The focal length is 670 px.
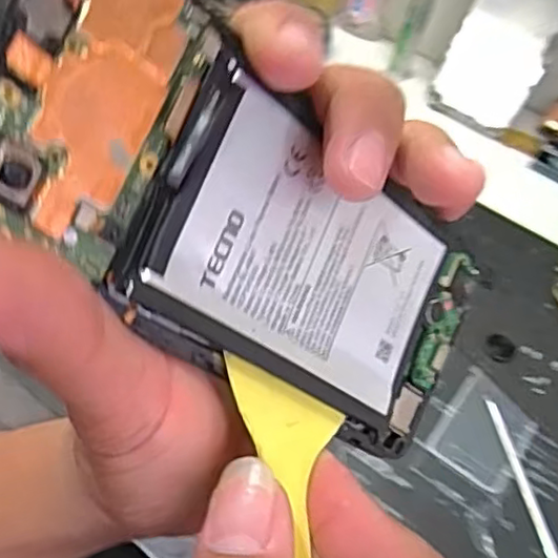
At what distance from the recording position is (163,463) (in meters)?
0.158

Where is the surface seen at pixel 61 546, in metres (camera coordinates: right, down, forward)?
(-0.074, 0.091, 0.220)

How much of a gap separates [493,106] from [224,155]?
478 millimetres

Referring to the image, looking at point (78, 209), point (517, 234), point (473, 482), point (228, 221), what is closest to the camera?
point (78, 209)

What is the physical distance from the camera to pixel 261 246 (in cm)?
16.3

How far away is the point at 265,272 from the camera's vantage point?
0.165 m

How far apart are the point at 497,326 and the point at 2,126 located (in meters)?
0.397

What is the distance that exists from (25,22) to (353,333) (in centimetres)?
11.1

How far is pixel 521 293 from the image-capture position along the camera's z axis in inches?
19.23

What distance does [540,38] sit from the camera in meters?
0.542

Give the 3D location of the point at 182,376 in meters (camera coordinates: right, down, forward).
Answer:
(-0.023, 0.023, 0.157)

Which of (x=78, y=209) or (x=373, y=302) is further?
(x=373, y=302)

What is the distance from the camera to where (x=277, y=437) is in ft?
0.566

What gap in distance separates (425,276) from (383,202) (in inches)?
1.13

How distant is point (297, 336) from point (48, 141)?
0.257 ft

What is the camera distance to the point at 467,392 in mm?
435

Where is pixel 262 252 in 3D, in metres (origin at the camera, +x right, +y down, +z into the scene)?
(-0.004, -0.006, 0.164)

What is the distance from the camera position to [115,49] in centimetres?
13.9

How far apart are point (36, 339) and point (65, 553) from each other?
14.5 centimetres

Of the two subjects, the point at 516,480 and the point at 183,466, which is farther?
the point at 516,480

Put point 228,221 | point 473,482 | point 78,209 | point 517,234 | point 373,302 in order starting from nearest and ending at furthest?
1. point 78,209
2. point 228,221
3. point 373,302
4. point 473,482
5. point 517,234

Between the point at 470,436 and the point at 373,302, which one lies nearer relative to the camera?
the point at 373,302

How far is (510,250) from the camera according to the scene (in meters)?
0.515
